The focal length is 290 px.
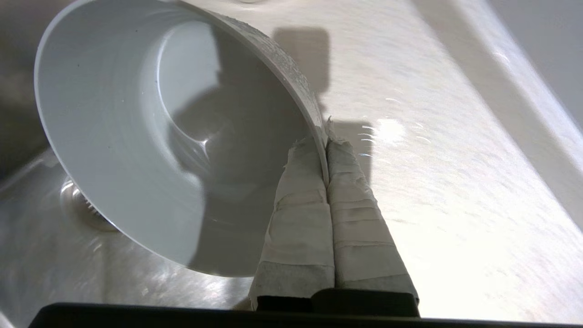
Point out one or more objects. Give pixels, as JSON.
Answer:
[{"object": "pale bowl", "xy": [123, 132]}]

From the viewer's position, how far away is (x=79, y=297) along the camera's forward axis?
44.7cm

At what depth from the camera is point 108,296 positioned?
1.466ft
